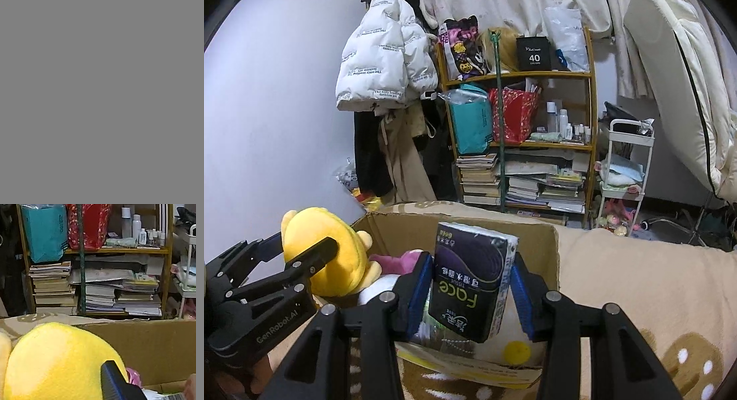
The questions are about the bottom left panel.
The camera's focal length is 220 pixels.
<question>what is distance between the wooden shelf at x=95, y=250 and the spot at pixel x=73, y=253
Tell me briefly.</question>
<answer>Roughly 0.107 m.</answer>
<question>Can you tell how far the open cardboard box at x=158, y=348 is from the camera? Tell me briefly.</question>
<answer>Maybe 0.258 m.</answer>
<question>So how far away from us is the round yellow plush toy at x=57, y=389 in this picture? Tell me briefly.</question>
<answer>0.094 m, roughly.</answer>
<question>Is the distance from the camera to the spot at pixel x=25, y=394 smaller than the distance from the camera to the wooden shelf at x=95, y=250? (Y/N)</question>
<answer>Y</answer>
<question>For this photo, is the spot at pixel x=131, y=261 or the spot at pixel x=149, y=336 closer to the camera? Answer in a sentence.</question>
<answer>It looks like the spot at pixel x=149, y=336 is nearer.</answer>
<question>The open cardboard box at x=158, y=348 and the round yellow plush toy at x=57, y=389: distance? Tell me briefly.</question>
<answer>About 0.190 m, straight-line.</answer>
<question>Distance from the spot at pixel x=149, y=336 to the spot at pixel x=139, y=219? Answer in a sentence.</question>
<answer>I'd say 0.886 m.</answer>
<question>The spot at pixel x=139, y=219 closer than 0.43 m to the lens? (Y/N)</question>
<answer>N</answer>
